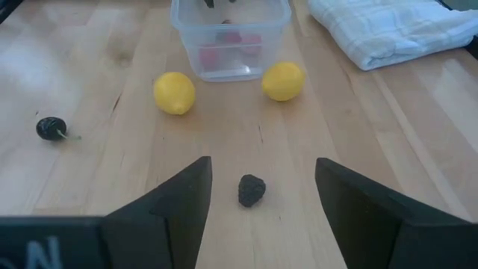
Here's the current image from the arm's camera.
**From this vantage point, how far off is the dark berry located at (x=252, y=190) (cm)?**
20.9 centimetres

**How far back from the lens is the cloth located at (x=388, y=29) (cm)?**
31.4 centimetres

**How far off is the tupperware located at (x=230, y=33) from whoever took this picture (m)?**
0.240 metres

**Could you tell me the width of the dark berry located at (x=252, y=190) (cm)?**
2.2 centimetres

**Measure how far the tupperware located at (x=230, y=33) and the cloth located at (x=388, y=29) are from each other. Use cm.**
21.9 centimetres

